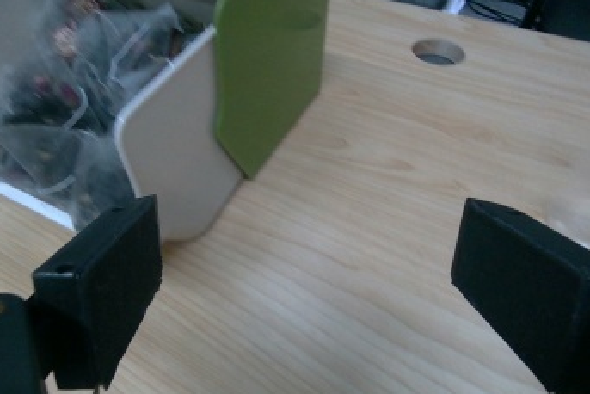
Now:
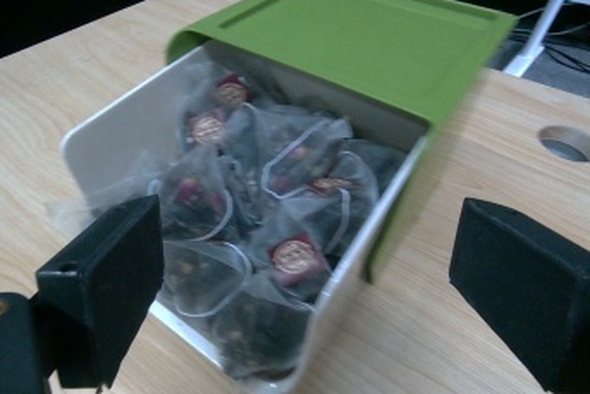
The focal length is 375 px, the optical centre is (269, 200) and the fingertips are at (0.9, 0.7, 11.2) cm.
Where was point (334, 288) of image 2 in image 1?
[135, 108]
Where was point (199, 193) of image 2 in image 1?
[51, 90]
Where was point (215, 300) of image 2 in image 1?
[66, 173]
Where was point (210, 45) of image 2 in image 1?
out of view
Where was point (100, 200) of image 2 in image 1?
out of view
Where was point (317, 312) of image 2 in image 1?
[117, 128]
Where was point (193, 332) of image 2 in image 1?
[54, 209]
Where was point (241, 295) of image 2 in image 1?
[88, 164]
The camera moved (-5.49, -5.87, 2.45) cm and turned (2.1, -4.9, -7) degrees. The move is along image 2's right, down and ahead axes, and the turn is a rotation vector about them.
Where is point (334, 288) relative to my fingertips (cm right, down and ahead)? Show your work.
Same point in image 1: (135, 108)
Lens distortion: small
Corrected for the turn = (135, 108) rotated by (-2.1, 4.9, 7) degrees = (182, 111)
Shift in y = 111 − 288 = -177 px
Pixels from centre = 111 − 200 = -89 px
Depth = (focal length × move down − pixels from centre × move ahead) ÷ shift = (375 × (-5.87) − (-89) × 2.45) ÷ (-177) = (-2201.25 − (-218.05)) ÷ (-177) = -1983.2 ÷ (-177) = 11.2 cm
Right of the camera = (x − centre x) × depth ÷ focal length = (334 − 269) × 11.2 ÷ 375 = 1.9 cm
Down from the camera = (y − centre y) × depth ÷ focal length = (288 − 200) × 11.2 ÷ 375 = 2.6 cm
From the fingertips = (right, down, depth) − fingertips = (1.9, 2.6, 11.2) − (0.9, 0.7, 11.2) = (1.0, 1.9, 0.0) cm
Between the fingers? no
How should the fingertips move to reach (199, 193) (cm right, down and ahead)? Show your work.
Same point in image 1: (51, 90)
Lens distortion: small
Corrected for the turn = (51, 90) rotated by (-2.1, 4.9, 7) degrees = (107, 87)
Shift in y = 87 − 193 = -106 px
Pixels from centre = 87 − 200 = -113 px
Depth = (focal length × move down − pixels from centre × move ahead) ÷ shift = (375 × (-5.87) − (-113) × 2.45) ÷ (-106) = (-2201.25 − (-276.85)) ÷ (-106) = -1924.4 ÷ (-106) = 18.2 cm
Right of the camera = (x − centre x) × depth ÷ focal length = (199 − 269) × 18.2 ÷ 375 = -3.4 cm
Down from the camera = (y − centre y) × depth ÷ focal length = (193 − 200) × 18.2 ÷ 375 = -0.3 cm
From the fingertips = (right, down, depth) − fingertips = (-3.4, -0.3, 18.2) − (0.9, 0.7, 11.2) = (-4.3, -1.0, 7.0) cm
Between the fingers? no
